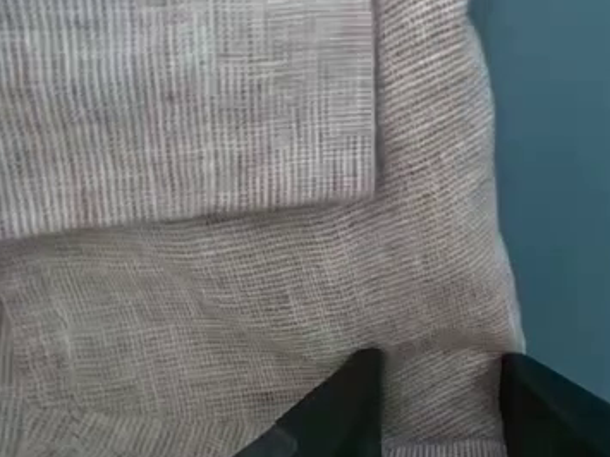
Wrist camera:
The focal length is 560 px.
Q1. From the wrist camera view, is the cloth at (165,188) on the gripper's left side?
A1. Yes

